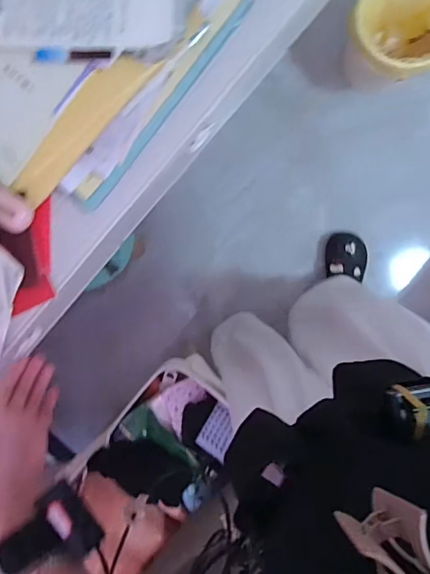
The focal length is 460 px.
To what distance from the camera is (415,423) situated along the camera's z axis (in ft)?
1.43

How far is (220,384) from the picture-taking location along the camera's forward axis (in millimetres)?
935

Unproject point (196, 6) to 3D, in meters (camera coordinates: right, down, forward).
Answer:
(-0.024, -0.365, 0.576)

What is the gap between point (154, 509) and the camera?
3.106 feet

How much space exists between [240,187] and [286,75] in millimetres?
328

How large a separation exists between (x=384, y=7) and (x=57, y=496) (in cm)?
125.6

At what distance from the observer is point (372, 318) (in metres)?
0.76

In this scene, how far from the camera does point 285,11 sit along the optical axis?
2.066 ft

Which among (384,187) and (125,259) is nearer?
(125,259)

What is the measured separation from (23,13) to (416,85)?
120.0 cm

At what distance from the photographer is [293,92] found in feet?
4.16

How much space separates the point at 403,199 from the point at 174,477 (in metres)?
1.11

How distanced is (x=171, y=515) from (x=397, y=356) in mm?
596

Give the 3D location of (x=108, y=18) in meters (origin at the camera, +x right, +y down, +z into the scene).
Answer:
(-0.135, -0.339, 0.555)

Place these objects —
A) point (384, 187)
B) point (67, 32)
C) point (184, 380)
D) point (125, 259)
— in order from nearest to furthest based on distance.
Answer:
point (67, 32) → point (184, 380) → point (125, 259) → point (384, 187)

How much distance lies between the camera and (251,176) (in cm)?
129.1

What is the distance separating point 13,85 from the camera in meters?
0.57

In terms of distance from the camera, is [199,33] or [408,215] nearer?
[199,33]

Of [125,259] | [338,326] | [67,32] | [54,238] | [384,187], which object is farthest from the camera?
[384,187]

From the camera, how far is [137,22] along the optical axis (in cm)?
55.4

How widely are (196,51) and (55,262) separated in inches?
13.55

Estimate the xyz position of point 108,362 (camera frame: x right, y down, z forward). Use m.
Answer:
(-0.351, 0.245, 1.509)

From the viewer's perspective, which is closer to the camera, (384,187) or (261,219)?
(261,219)
